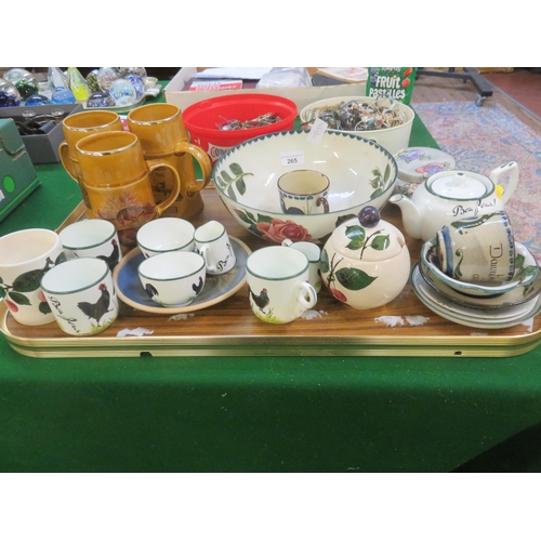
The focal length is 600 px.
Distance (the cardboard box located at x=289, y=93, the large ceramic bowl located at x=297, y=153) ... 29.3 centimetres
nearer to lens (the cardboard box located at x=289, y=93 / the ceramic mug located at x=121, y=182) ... the ceramic mug
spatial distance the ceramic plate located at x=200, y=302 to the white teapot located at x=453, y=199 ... 34.0 centimetres
